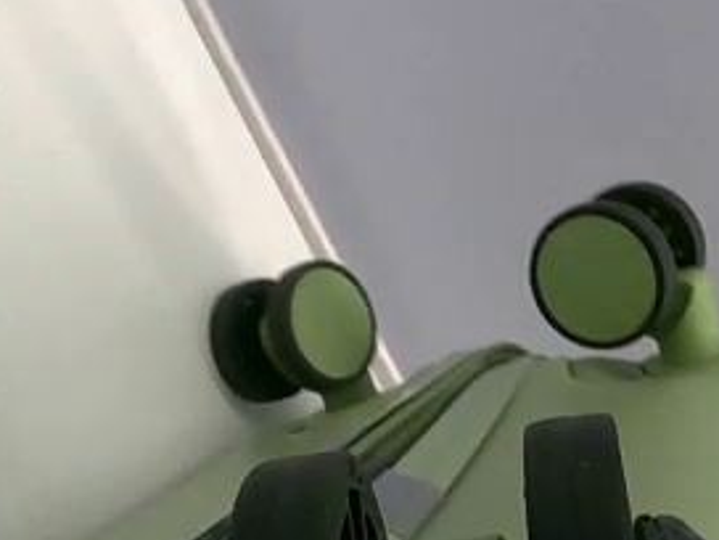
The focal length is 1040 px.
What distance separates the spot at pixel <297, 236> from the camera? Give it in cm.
52.8 cm from the camera.
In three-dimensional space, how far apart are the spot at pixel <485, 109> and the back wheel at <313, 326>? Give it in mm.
I'd say 159 mm.
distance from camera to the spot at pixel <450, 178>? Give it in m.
Around 0.557 m.
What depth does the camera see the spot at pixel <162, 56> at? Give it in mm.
Roughly 462 mm.
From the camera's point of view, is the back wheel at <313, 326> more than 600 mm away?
No
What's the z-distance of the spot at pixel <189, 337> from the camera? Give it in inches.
Somewhere near 17.0 in.
